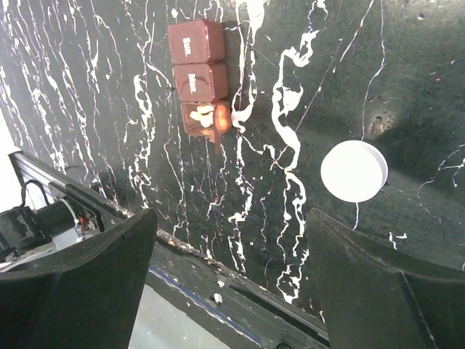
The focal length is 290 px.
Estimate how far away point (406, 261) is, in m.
0.080
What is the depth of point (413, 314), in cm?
6.1
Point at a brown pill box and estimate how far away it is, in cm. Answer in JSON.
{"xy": [196, 41], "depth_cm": 20.3}
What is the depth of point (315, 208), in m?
0.223
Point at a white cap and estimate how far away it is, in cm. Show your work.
Position in the image: (354, 167)
Opposite edges: (332, 149), (376, 193)
Size in the image = √((376 − 332)² + (193 − 149)²) = 62 px
True size ≈ 3.9 cm
Distance from the camera = focal length × true size / size in the image = 290 × 3.9 / 62 = 18.2 cm
